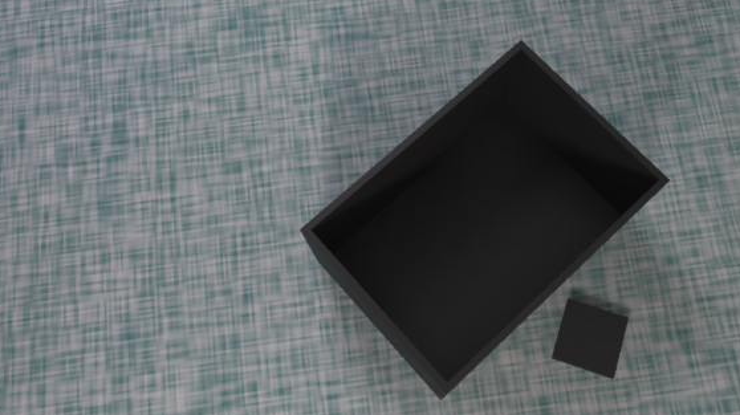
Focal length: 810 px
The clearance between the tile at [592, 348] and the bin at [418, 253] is 1.1 cm.
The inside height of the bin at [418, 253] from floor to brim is 10.1 cm.
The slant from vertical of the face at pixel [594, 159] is 0 deg.
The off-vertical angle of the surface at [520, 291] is 90 deg.
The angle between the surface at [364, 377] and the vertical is 90 deg.
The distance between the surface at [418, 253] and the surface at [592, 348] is 15.0 cm.
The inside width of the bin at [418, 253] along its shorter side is 13.3 cm.
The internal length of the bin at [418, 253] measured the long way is 19.8 cm.
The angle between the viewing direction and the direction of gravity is 15 deg.
